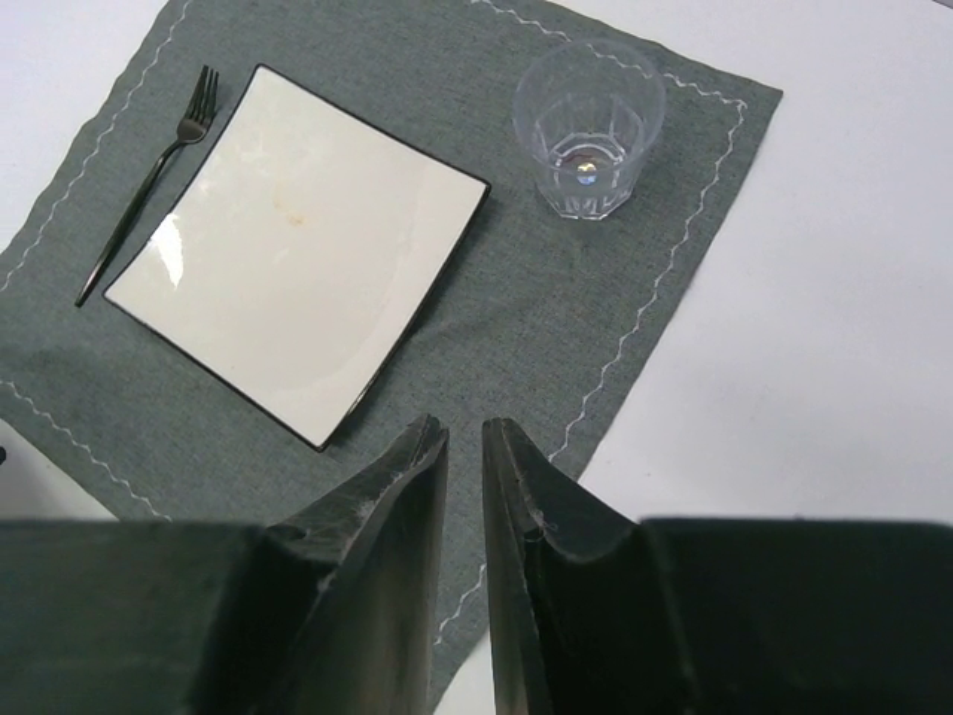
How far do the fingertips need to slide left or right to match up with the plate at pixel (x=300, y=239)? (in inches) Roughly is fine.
5 inches to the left.
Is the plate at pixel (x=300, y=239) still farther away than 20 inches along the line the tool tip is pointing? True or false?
False.
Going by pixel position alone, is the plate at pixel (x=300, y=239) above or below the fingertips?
Above.
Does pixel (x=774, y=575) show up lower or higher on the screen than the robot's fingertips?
Lower.
